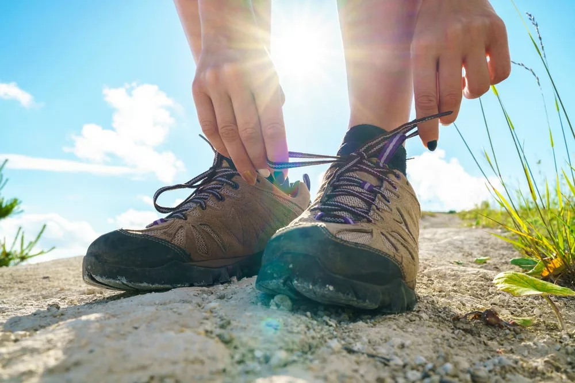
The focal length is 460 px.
Estimate the camera's range to the hiking shoe at <198, 235>. (Unit: cm) A rough figure will do.
45
Distance between the hiking shoe at <198, 235> and the surface at <240, 271> please
(Unit: cm) A rough figure will do.
6
If you stretched a string from the surface at <424, 46> straight to the surface at <401, 306>, how long would it be? (Unit: cm) A rough figure will do.
20
Estimate the distance between the camera and the surface at <478, 74>. (Unit: cm) A rough figure will do.
36
Can you see whether the surface at <424, 46> or the surface at <240, 271> is farther from the camera?
surface at <240, 271>
What is the distance between the camera and the surface at <401, 306>? (Unit: cm) A rough figure will do.
36
